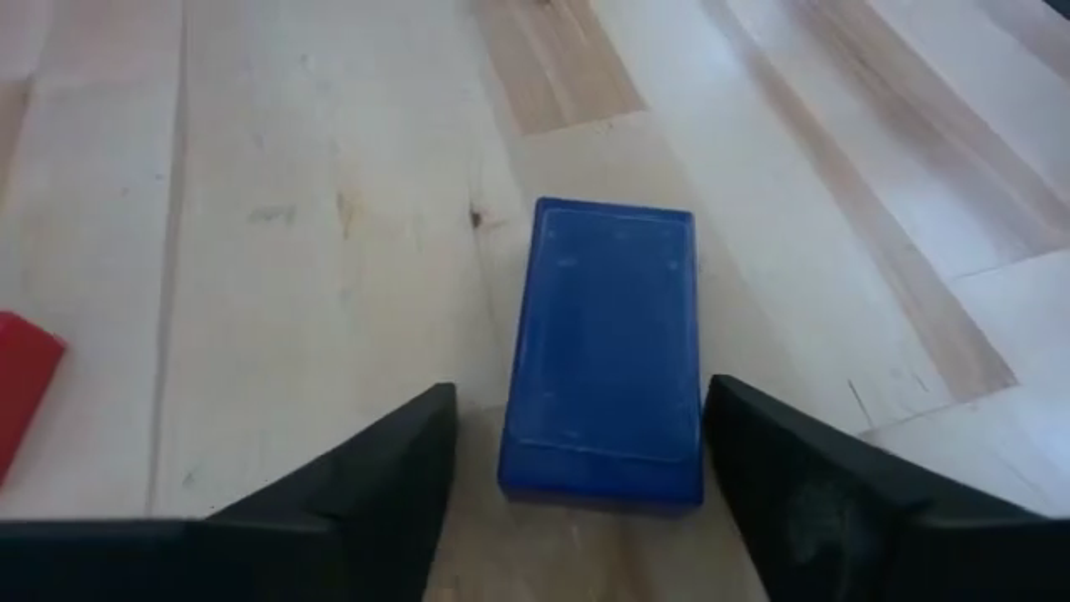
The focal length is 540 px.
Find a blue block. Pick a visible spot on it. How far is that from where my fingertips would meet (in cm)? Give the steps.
Where the fingertips would meet: pixel (589, 401), depth: about 11.0 cm
Blue block: pixel (604, 415), depth: about 8.8 cm
Forward = object depth - fingertip depth = 8.8 - 11.0 = -2.2 cm
Right of the fingertips: about 0.0 cm
Down from the fingertips: about -0.1 cm
Straight-line distance = sqrt(forward^2 + right^2 + down^2) = sqrt((-2.2)^2 + 0.0^2 + (-0.1)^2) = 2.2 cm
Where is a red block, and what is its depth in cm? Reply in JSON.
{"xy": [30, 350], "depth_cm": 10.9}
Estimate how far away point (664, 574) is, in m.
0.092
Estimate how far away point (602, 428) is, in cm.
8.7
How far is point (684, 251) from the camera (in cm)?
10.3
